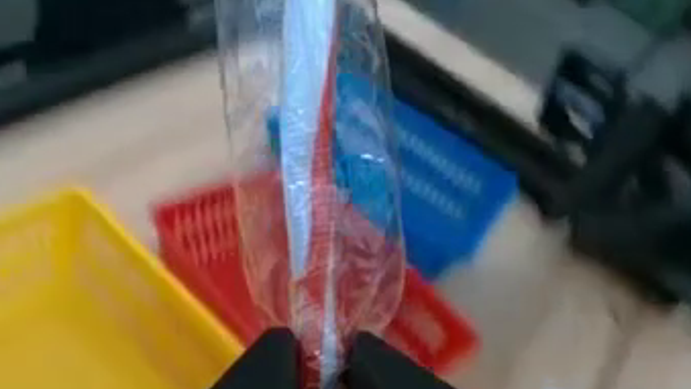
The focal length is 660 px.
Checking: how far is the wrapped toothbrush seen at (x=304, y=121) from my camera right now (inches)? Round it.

4 inches

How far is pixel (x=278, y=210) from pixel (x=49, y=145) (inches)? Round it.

14 inches

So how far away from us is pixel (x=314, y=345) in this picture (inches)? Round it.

4 inches

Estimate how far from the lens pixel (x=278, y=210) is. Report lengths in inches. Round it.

4 inches

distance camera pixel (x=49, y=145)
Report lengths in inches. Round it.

16 inches

